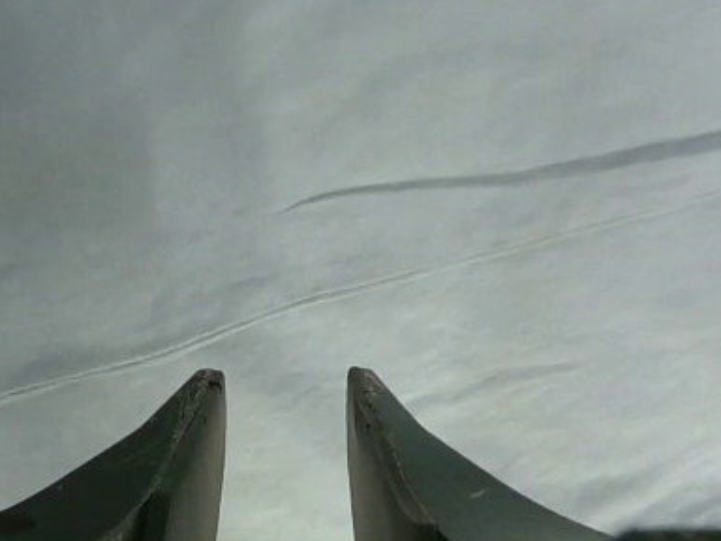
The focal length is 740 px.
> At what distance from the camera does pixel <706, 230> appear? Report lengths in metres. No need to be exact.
Somewhere near 0.27 metres.
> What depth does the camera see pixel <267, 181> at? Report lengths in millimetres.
About 195 millimetres from the camera.
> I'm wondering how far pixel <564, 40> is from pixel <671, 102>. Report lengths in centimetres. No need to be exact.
~5 centimetres
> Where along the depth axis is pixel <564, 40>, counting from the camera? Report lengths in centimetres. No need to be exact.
Roughly 21 centimetres.
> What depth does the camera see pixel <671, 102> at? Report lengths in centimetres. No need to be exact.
Roughly 23 centimetres.
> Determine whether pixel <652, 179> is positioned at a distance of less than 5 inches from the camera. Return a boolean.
false
